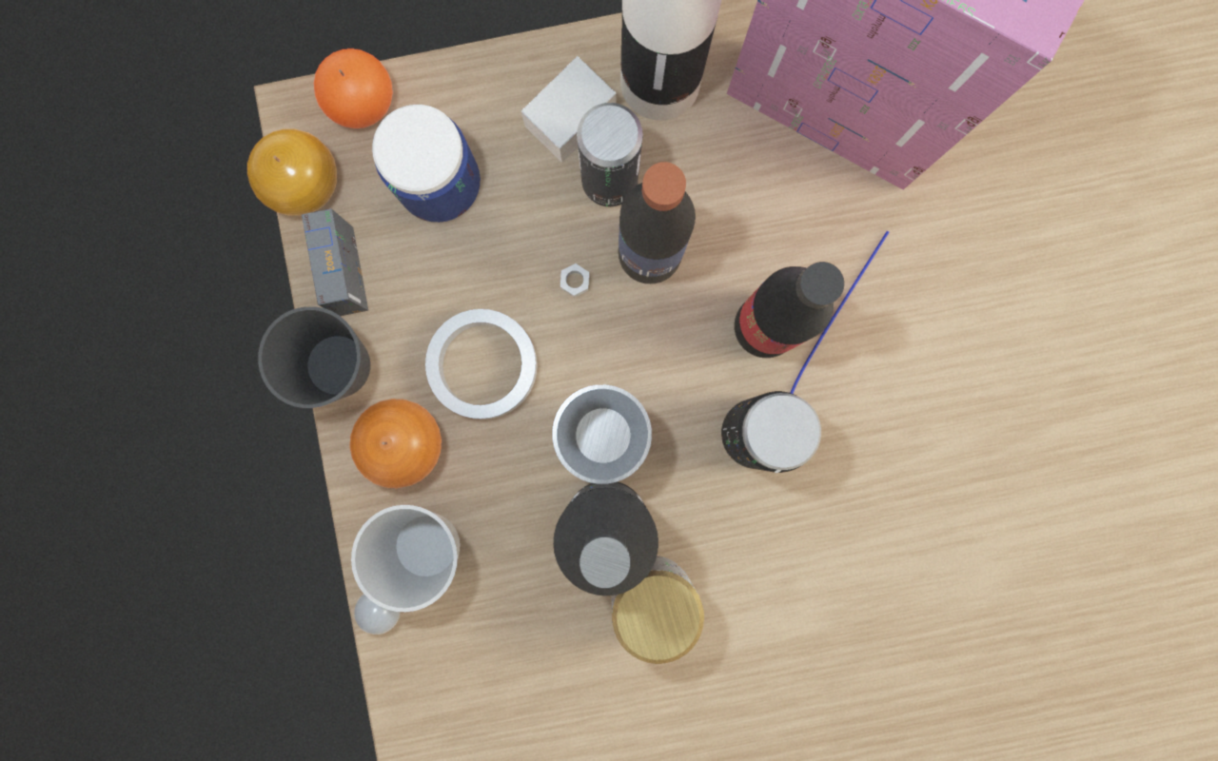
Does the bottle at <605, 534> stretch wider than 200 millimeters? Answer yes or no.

No

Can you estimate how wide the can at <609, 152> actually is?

Somewhere near 49 millimeters.

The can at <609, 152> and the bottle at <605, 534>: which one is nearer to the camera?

That's the bottle.

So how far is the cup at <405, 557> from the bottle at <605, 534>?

Best guess: 331 millimeters.

